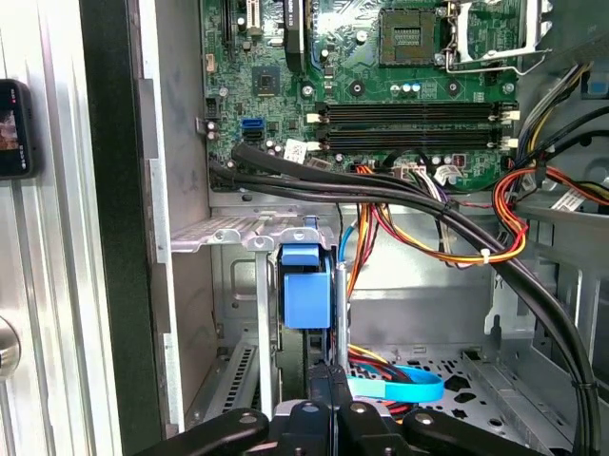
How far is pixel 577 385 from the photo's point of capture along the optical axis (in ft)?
0.67

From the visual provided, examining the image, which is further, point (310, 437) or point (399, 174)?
point (399, 174)

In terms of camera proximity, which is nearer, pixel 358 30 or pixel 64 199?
pixel 358 30

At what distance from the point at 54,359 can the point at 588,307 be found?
431 millimetres

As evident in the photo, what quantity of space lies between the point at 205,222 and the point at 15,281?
8.10 inches

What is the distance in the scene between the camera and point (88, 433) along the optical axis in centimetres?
36.1

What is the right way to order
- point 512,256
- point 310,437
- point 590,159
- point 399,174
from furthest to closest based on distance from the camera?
point 590,159 > point 399,174 > point 512,256 > point 310,437

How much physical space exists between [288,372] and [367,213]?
4.64 inches

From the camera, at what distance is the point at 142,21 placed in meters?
0.15

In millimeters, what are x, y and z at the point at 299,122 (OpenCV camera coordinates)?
(-4, -87, 298)

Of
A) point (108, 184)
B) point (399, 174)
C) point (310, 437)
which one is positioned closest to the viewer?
point (310, 437)

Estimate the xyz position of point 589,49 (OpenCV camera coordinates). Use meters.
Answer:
(0.189, -0.121, 0.247)

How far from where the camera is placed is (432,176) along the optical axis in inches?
11.41

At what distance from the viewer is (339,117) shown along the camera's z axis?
293mm

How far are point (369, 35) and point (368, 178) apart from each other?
126 mm

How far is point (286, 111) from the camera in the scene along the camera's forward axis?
0.30 m

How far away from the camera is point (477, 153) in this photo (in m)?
0.30

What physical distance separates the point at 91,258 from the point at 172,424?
0.22 m

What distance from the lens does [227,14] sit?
28.5cm

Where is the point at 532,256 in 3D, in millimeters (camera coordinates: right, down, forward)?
(169, 18, 277)

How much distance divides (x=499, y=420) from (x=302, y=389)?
15.2cm

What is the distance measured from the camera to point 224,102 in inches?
11.68
